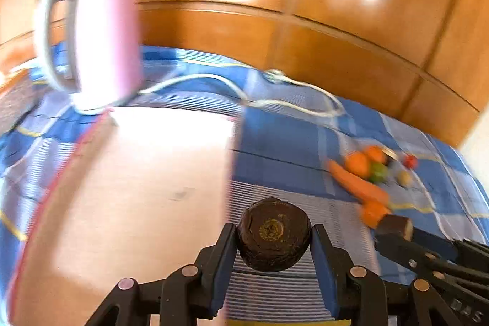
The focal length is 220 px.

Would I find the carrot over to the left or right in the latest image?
right
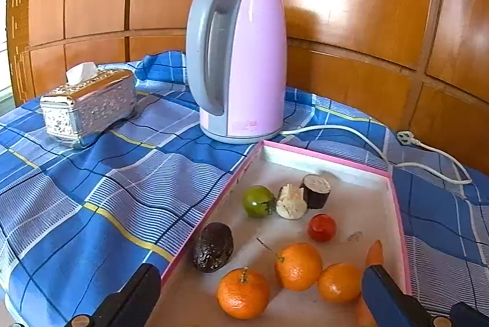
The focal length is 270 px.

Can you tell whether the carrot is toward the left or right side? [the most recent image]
right
